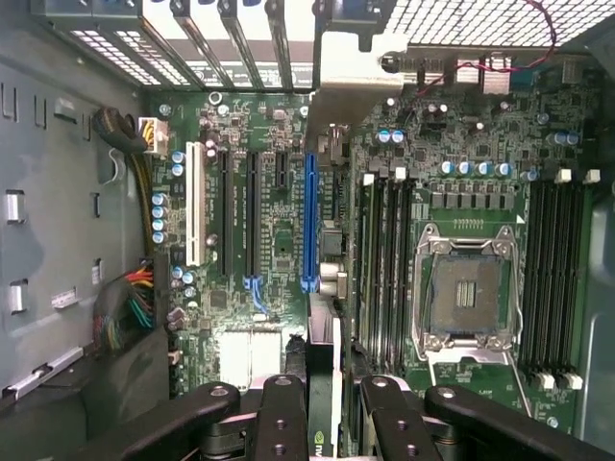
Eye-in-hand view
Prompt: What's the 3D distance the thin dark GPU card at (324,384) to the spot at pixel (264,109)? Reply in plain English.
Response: Roughly 20.3 cm in a straight line.

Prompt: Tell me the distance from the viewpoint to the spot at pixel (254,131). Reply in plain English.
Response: That's 27.0 cm.

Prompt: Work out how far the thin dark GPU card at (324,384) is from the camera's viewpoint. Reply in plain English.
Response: Maybe 12.6 cm.

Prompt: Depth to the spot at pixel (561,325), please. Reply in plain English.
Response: 28.0 cm.

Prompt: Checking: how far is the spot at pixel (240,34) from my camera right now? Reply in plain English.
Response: 17.8 cm.

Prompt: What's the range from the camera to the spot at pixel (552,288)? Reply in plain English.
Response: It's 27.7 cm away.

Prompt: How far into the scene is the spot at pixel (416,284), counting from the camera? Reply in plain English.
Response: Roughly 27.7 cm.

